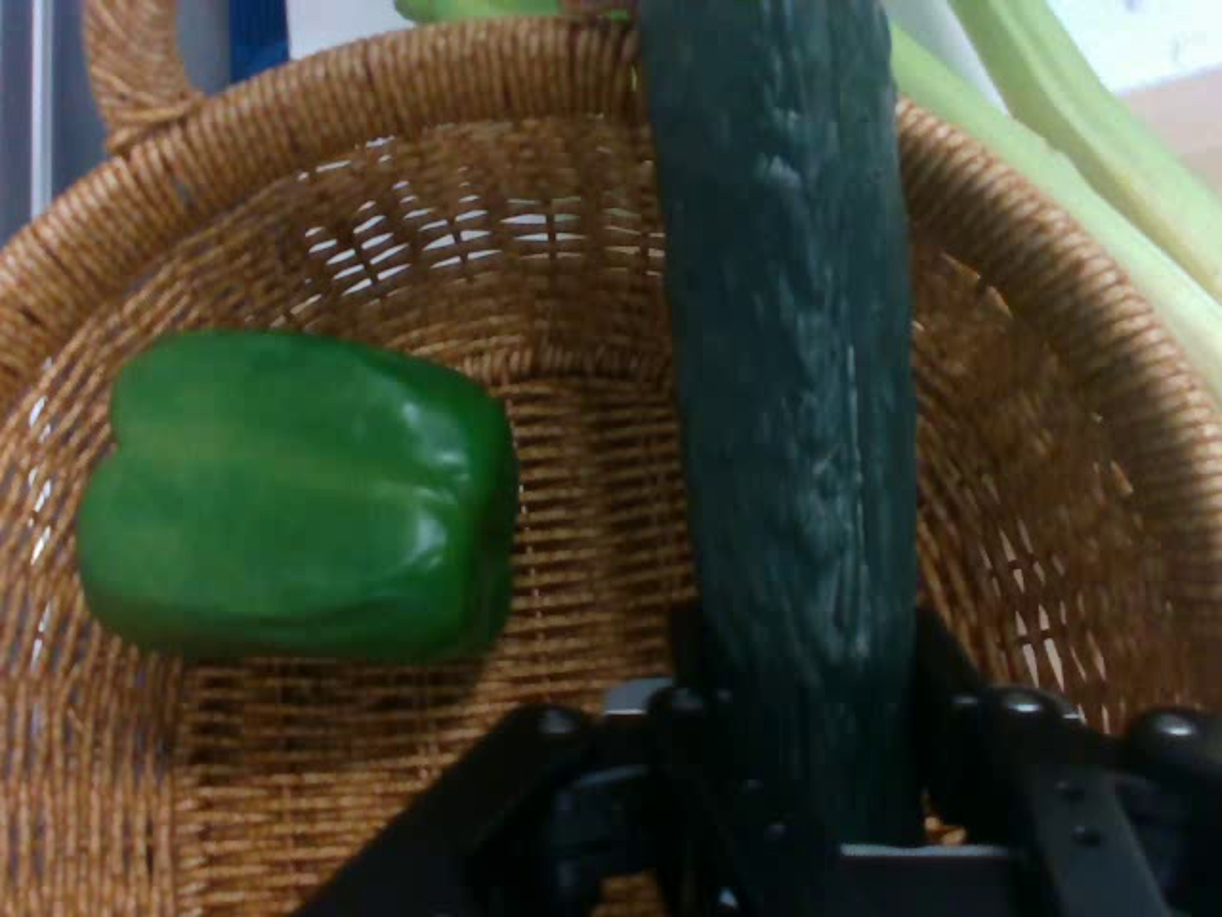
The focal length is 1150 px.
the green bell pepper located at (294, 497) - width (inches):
3.3
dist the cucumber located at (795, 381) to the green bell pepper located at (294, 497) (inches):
4.3
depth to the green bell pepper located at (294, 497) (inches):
8.5
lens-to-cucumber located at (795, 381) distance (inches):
5.8
